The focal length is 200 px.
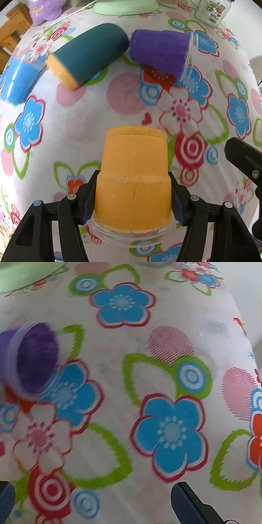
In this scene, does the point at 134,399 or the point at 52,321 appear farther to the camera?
the point at 52,321

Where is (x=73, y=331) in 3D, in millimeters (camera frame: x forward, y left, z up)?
(228, 67, 78)

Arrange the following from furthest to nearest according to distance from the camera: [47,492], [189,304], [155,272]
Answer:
[155,272], [189,304], [47,492]

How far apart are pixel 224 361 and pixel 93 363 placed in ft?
0.523

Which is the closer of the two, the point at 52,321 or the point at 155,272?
the point at 52,321

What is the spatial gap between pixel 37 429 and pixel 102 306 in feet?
0.578

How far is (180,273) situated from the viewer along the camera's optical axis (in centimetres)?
28.5

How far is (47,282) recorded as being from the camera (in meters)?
0.267

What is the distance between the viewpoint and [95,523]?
6.04 inches

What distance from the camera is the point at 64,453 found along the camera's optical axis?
176 mm

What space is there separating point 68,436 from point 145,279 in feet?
0.834

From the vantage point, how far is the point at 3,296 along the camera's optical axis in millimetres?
259

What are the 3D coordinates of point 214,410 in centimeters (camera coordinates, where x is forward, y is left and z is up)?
(20.1, -9.3, -1.5)

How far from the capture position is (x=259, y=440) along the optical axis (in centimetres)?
19.4

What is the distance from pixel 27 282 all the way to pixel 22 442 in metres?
0.269

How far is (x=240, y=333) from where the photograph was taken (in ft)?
0.807

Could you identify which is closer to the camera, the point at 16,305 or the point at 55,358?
the point at 55,358

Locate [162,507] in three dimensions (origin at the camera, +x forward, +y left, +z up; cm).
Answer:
(16.3, -3.5, -10.6)

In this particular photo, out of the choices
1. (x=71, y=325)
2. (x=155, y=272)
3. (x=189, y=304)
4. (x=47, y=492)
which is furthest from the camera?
(x=155, y=272)

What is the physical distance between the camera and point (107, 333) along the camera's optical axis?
227 mm

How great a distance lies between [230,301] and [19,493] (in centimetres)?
40.0

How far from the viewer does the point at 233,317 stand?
0.842 ft

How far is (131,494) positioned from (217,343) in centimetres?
20.7
